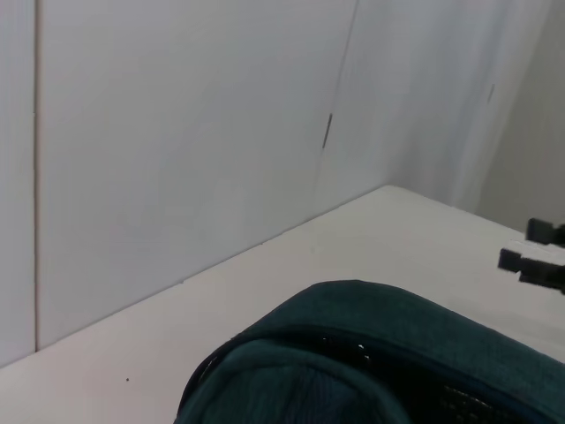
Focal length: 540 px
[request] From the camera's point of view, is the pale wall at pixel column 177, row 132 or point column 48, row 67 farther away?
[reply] pale wall at pixel column 177, row 132
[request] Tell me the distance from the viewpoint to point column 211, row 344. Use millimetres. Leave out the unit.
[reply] 450
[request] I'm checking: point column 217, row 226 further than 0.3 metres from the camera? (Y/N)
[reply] Y.
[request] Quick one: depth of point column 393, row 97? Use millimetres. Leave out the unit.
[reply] 753
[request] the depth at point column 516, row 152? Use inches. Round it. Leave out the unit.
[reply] 61
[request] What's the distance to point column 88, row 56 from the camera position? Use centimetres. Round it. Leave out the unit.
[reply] 33
